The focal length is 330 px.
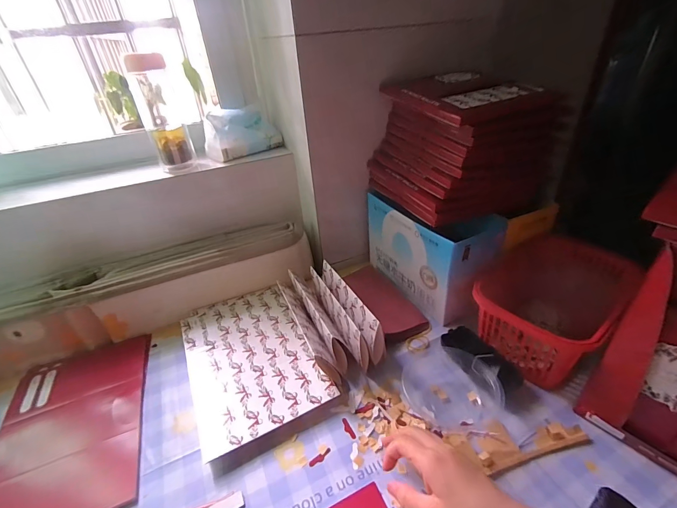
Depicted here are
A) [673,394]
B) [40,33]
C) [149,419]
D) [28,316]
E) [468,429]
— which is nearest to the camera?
[673,394]

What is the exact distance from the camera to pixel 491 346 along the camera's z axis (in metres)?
0.47

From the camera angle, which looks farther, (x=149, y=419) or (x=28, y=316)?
(x=28, y=316)

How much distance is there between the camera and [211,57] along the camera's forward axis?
0.65 meters

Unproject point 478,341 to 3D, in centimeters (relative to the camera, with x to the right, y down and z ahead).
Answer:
(20.0, 12.5, 47.9)

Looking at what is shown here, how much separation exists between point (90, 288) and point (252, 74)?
491 millimetres

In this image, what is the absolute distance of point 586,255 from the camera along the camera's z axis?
0.52m

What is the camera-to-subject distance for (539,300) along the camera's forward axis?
550mm

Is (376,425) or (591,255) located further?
(591,255)

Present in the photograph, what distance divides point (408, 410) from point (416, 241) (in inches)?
9.60

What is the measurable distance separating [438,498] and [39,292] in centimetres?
61.6

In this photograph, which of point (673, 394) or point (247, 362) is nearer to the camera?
point (673, 394)

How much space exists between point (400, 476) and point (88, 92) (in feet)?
3.42

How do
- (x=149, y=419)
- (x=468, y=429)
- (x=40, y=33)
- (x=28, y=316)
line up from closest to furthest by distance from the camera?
(x=468, y=429)
(x=149, y=419)
(x=28, y=316)
(x=40, y=33)

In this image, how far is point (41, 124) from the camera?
0.80 meters

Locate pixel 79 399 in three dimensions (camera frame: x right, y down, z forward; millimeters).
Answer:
(-388, 217, 501)

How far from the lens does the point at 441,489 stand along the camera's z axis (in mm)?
287

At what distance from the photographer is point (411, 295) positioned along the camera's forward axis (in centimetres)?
59.8

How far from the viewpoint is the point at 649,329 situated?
0.31m

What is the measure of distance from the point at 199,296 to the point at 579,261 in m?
0.64

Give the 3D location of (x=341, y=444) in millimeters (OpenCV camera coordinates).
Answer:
(4, 229, 404)

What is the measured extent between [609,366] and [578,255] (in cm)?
22.5

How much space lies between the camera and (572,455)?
376 millimetres
